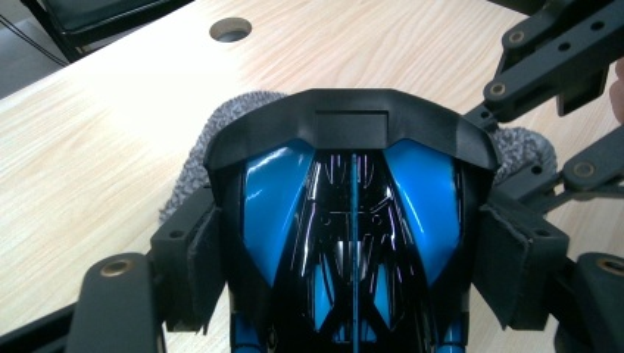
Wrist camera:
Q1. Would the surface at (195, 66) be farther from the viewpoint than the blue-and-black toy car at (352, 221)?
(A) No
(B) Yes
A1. B

